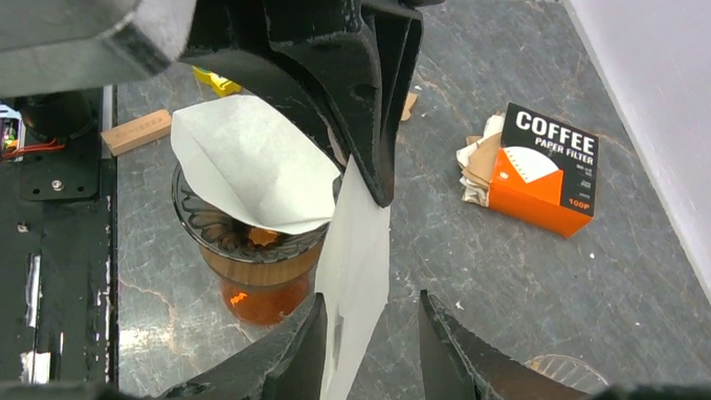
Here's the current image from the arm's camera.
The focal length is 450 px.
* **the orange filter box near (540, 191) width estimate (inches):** 5.1
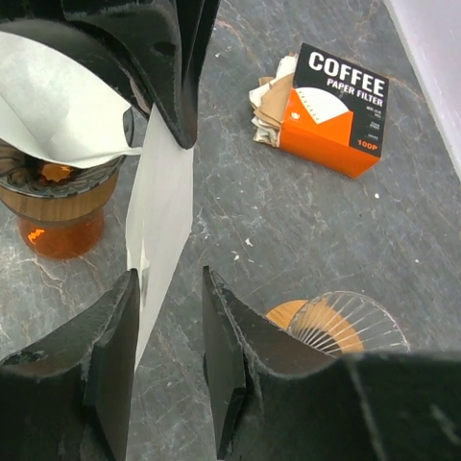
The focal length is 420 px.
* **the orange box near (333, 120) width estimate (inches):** 5.0
